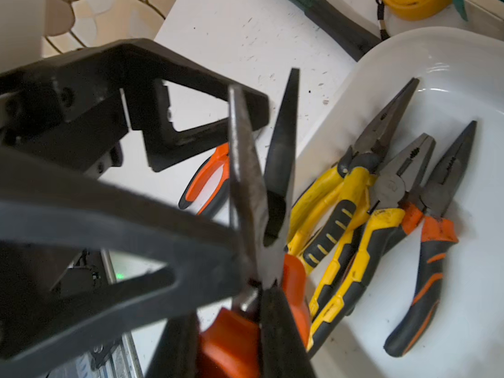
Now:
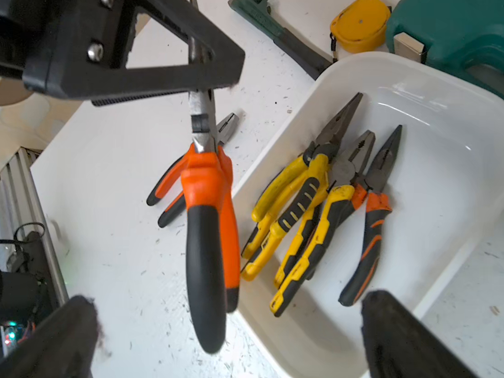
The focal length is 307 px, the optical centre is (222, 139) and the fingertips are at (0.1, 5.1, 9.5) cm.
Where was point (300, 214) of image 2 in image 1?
[338, 236]
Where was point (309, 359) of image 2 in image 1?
out of view
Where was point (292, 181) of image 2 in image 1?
[326, 196]
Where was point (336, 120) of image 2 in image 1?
[382, 118]
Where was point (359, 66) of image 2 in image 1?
[414, 46]
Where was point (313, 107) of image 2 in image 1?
[352, 101]
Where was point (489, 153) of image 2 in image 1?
out of view
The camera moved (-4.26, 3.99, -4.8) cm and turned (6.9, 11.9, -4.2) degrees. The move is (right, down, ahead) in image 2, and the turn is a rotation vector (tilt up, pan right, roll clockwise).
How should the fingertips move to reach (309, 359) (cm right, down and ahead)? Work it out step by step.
Match in image 1: out of view, so can't triangulate
Depth by eye ≈ 25.6 cm
Right of the camera ≈ 7.3 cm
Down from the camera ≈ 17.1 cm
Offset = (right, down, depth) - fingertips = (7.3, 17.1, 25.6) - (0.1, 5.1, 9.5) = (7.2, 12.0, 16.1) cm
Between the fingers? no
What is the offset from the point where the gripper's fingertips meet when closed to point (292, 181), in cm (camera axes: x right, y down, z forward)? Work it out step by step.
Match in image 1: (326, 196)
Lens distortion: small
Without the rotation = (326, 196) rotated by (-6.9, -11.9, 4.2) degrees = (255, 237)
Parallax in y = 237 - 181 = 56 px
Pixels from centre = 237 - 139 = 98 px
Depth = (focal length * move down - pixels from centre * move ahead) / parallax = (307 * 3.99 - 98 * (-4.8)) / 56 = (1224.93 - (-470.4)) / 56 = 1695.33 / 56 = 30.3 cm
Right of the camera ≈ 6.9 cm
Down from the camera ≈ 3.9 cm
Offset = (right, down, depth) - fingertips = (6.9, 3.9, 30.3) - (0.1, 5.1, 9.5) = (6.8, -1.2, 20.8) cm
Between the fingers? no
